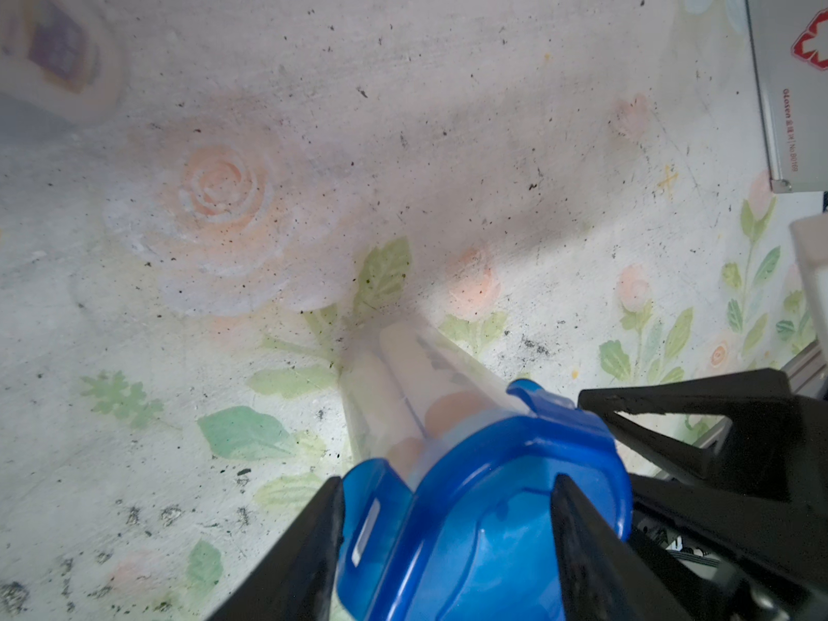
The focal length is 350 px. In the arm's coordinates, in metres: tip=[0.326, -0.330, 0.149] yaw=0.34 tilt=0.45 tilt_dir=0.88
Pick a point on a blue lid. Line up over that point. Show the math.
Blue lid: at (447, 552)
Going straight down, the gripper lands at: (452, 497)
Error right in the picture ≈ -0.005 m
Error up in the picture ≈ -0.008 m
Picture right, in the arm's axes = (cos(yaw), sin(yaw)) = (cos(0.34), sin(0.34)) = (0.943, 0.333)
Picture up, in the arm's axes = (-sin(yaw), cos(yaw)) = (-0.333, 0.943)
Move = error right × picture right + error up × picture up = -0.005 × (0.943, 0.333) + (-0.008) × (-0.333, 0.943) = (-0.002, -0.009) m
Goal = tip + move = (0.326, -0.330) + (-0.002, -0.009) = (0.324, -0.339) m
Distance to move = √((-0.002)² + (-0.009)²) = 0.009 m
Already lined up (within 0.02 m)? 0.009 < 0.02, so yes
